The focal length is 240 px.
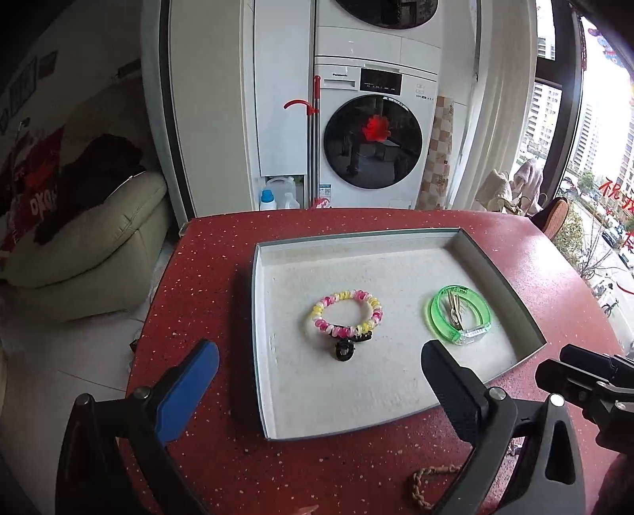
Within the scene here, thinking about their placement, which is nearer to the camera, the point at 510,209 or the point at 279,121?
the point at 510,209

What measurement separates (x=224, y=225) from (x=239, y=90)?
573mm

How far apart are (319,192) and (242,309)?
1.005 meters

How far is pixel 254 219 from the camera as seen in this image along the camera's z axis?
38.0cm

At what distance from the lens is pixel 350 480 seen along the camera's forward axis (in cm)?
13.4

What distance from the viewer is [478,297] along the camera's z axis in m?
0.245

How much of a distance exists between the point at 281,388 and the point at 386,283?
165 millimetres

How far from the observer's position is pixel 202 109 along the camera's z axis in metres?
0.625

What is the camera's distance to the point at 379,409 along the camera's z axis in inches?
6.88

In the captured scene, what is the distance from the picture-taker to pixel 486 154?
35.11 inches

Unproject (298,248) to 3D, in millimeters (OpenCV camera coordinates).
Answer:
(-25, -27, 288)

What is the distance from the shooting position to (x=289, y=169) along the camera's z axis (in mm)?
1144

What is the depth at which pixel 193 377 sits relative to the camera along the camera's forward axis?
8.3cm

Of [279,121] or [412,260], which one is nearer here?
[412,260]

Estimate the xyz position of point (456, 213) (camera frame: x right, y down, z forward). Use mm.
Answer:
(271, -115, 422)

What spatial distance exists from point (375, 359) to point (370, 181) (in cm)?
113.2

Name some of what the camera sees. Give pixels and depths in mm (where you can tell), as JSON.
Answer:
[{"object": "red speckled table", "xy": [221, 456], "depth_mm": 143}, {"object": "pink-and-yellow coil bracelet", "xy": [348, 313]}, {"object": "shallow grey tray", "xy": [265, 340]}, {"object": "washing machine", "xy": [377, 135], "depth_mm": 1010}, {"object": "cream sofa", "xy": [91, 245]}, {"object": "braided brown band", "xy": [423, 487]}]

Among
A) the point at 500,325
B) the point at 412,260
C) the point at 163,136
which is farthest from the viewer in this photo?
the point at 163,136
